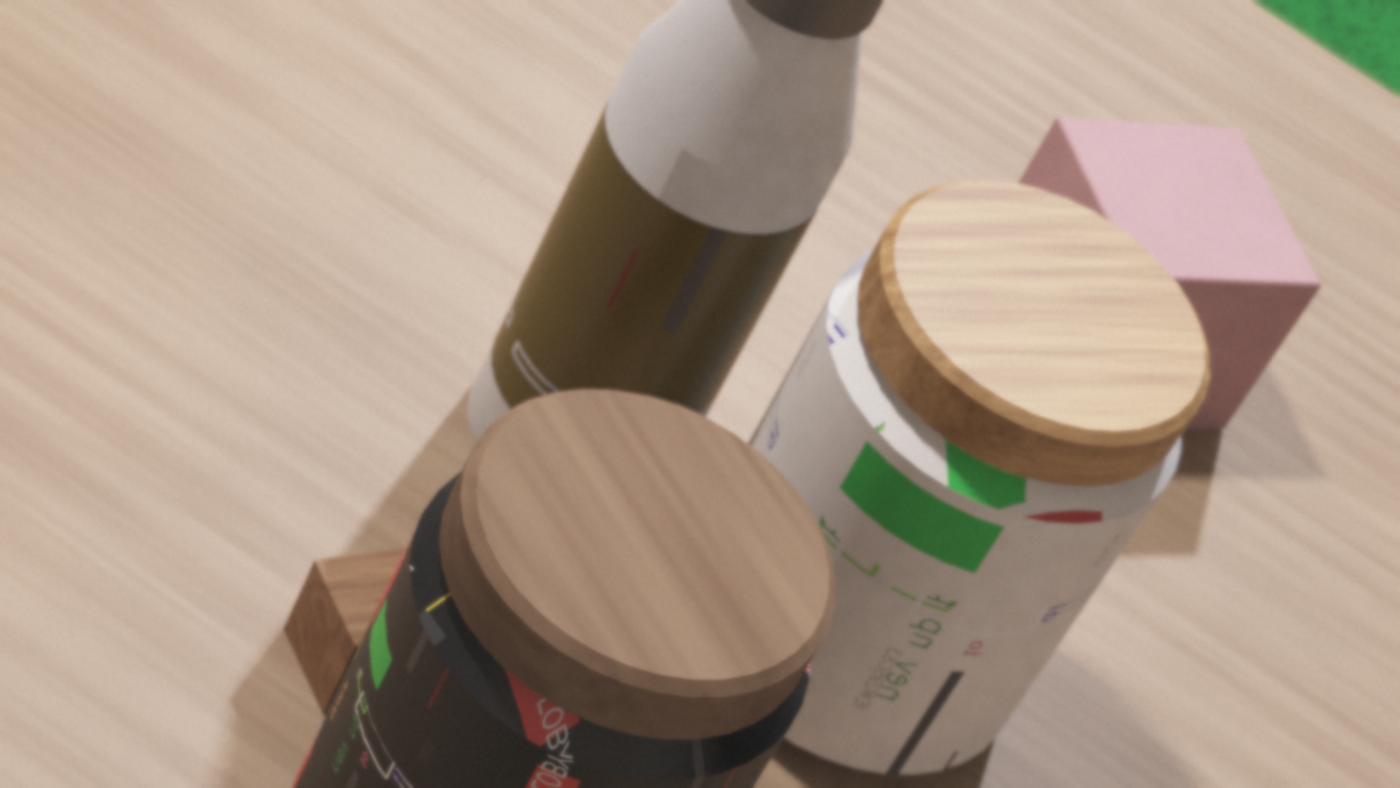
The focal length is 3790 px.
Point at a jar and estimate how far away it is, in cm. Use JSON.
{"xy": [975, 457], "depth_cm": 67.6}
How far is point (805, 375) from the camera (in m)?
0.700
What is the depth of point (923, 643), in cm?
70.2
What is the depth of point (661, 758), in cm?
60.6
